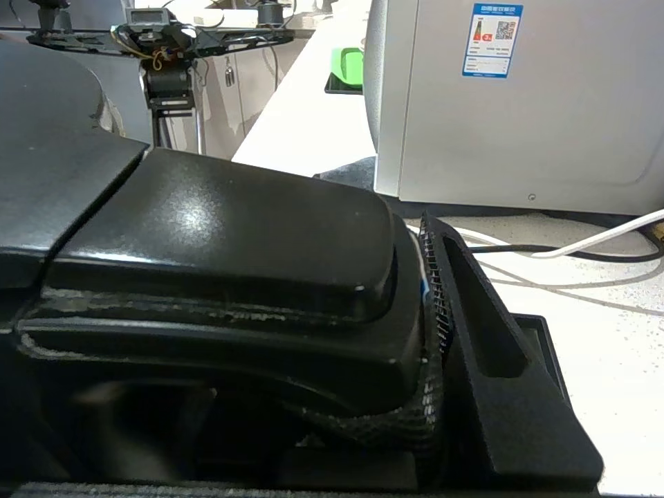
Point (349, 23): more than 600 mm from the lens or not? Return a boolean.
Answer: True
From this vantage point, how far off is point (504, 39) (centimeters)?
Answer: Looks like 41.4 cm.
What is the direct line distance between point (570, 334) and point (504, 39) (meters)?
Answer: My estimate is 0.281 m.
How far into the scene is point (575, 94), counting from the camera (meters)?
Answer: Maybe 0.438 m.
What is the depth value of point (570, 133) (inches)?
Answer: Roughly 18.2 in from the viewpoint.
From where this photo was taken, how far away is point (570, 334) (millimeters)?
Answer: I'd estimate 400 mm.
